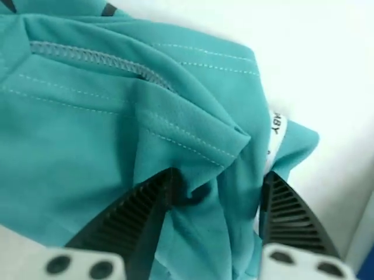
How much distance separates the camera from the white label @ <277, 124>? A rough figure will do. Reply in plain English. Depth: 12 cm.
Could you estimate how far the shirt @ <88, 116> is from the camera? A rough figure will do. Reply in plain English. Close to 13 cm.
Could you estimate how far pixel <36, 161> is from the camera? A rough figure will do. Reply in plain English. Estimated at 12 cm.
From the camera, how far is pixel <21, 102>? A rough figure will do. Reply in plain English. Looks like 12 cm.
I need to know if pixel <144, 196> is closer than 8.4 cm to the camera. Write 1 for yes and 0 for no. 0
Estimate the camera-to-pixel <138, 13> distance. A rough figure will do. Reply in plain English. About 12 cm from the camera.
